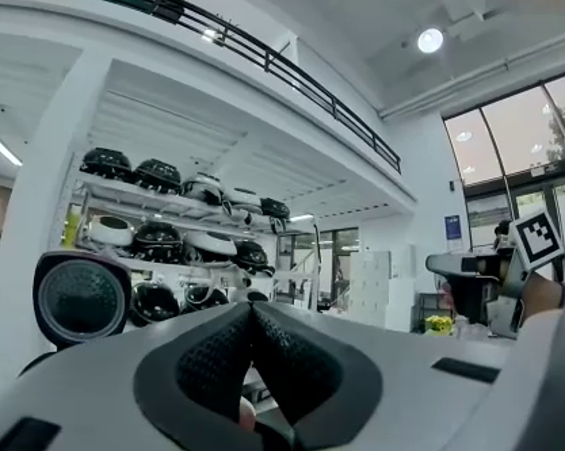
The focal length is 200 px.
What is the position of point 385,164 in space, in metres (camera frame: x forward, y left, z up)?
(3.170, -1.702, 0.960)

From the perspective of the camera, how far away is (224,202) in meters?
1.39

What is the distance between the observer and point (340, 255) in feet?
19.32

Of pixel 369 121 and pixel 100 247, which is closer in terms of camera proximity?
pixel 100 247

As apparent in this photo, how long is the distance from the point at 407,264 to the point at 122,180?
500.8 centimetres

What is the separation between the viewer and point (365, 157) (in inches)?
107.74

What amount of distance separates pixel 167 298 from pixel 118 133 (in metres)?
2.28

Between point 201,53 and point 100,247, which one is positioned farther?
point 201,53

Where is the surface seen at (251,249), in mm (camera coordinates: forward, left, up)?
(1564, 236, -190)

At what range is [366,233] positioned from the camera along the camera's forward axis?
206.29 inches

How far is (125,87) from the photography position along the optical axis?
1.29m

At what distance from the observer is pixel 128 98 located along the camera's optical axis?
1.44m

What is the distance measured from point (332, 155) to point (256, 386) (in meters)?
2.48

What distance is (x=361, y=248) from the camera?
5.21 meters

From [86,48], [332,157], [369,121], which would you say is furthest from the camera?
[369,121]

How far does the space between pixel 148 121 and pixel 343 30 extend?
4228 millimetres

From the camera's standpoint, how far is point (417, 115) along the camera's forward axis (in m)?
4.49

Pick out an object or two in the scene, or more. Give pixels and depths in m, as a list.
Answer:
- open lid (81, 297): 0.378 m
